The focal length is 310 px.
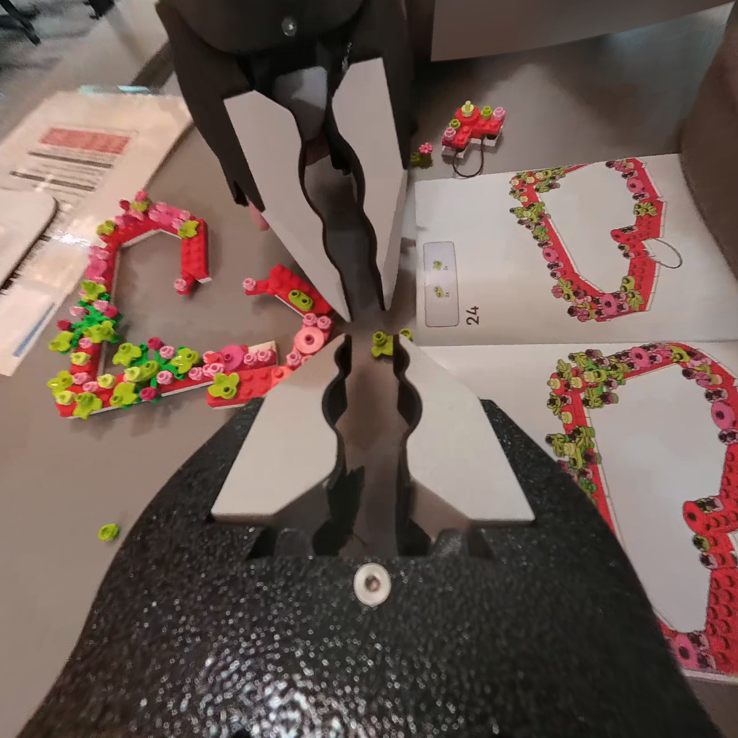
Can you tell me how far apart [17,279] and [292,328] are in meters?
0.235

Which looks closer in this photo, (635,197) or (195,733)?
(195,733)

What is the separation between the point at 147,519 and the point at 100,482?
149mm

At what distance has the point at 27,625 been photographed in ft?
0.481

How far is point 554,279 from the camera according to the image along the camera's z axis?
0.529 feet

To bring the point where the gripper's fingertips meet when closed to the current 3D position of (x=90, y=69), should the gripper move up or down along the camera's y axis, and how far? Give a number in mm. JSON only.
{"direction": "up", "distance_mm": 327}

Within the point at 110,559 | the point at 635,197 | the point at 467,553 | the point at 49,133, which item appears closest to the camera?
the point at 467,553

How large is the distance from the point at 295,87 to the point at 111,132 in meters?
0.276

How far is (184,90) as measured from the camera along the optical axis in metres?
0.119

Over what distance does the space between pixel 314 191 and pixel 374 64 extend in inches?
4.22

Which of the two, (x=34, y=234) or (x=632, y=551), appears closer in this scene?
(x=632, y=551)

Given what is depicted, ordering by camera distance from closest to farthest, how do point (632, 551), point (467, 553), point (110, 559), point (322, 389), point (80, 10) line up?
point (467, 553), point (322, 389), point (632, 551), point (110, 559), point (80, 10)

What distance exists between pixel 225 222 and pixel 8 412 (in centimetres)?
18.4

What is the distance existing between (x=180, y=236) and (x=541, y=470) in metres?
0.246

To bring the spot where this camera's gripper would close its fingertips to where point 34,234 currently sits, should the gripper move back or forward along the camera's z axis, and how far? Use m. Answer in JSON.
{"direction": "forward", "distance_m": 0.098}

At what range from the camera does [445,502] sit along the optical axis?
0.216 feet

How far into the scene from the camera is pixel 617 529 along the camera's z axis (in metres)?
0.124

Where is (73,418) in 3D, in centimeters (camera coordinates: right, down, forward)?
(-17.7, 2.9, 18.5)

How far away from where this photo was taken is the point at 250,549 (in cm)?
5.8

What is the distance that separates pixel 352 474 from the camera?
0.149 meters

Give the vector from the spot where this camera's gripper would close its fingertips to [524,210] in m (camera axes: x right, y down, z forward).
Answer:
(0.093, -0.080, 0.034)

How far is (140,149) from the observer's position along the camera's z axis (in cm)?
27.5

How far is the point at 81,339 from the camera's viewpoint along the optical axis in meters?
0.195

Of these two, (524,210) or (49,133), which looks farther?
(49,133)

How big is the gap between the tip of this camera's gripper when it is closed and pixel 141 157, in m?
0.287

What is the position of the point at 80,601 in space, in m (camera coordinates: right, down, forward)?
(-0.137, 0.110, 0.147)

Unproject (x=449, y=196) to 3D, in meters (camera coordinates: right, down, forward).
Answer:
(0.052, -0.111, 0.199)
